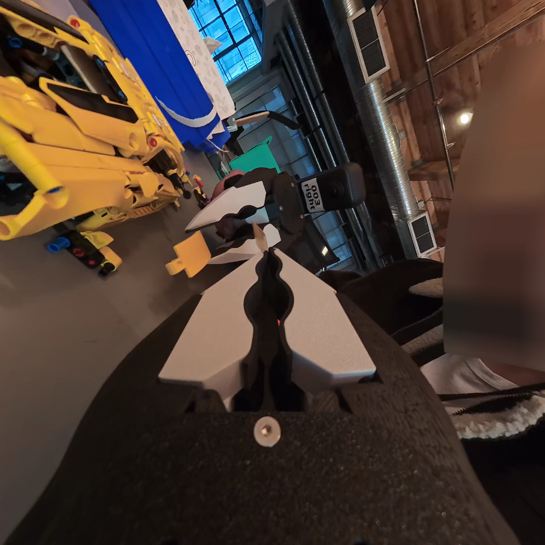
point (273, 197) range from camera: 261 mm
3D dist point (44, 392) to point (360, 106): 4248 mm
farther item, point (360, 106) vs point (419, 275): Point (360, 106)
depth at point (140, 272): 174 mm
range point (132, 537) to point (273, 197): 259 mm
point (132, 537) observed depth: 37 mm
deeper of point (465, 52) and point (44, 392): Point (465, 52)
